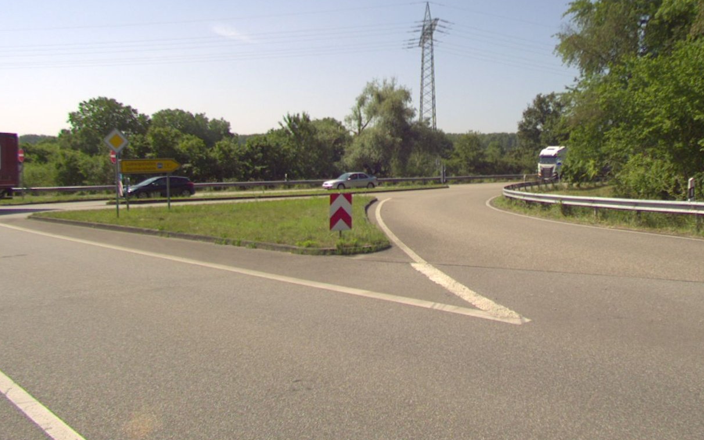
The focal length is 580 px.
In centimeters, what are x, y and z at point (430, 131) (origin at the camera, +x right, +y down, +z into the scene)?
(927, -1010, 6700)

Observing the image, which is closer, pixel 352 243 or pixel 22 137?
pixel 352 243

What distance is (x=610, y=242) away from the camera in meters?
12.1

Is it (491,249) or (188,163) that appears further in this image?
(188,163)

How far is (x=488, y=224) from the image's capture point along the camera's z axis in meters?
17.3

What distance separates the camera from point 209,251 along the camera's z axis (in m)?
12.5

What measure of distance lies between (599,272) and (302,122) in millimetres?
55565

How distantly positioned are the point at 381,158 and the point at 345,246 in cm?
5037

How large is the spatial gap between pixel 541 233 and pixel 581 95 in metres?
26.2

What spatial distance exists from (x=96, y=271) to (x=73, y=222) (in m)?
11.3

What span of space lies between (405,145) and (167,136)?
24741 mm

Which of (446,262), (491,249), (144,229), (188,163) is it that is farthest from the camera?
(188,163)

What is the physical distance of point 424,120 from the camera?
2661 inches

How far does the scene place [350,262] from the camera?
10305mm

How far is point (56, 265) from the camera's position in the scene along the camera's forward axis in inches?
434

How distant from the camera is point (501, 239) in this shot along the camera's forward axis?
13.2 metres

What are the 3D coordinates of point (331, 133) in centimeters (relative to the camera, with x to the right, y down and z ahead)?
(-221, -969, 6660)

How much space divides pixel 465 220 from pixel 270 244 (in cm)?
868

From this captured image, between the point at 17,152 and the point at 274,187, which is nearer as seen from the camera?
the point at 17,152

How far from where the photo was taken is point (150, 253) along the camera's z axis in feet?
40.8

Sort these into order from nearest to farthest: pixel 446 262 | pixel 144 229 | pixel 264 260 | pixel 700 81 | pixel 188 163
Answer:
pixel 446 262 → pixel 264 260 → pixel 144 229 → pixel 700 81 → pixel 188 163

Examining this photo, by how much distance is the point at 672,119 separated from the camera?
20.8m

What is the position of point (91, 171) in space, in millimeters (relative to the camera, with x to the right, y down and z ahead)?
(-24634, -4614, 58166)
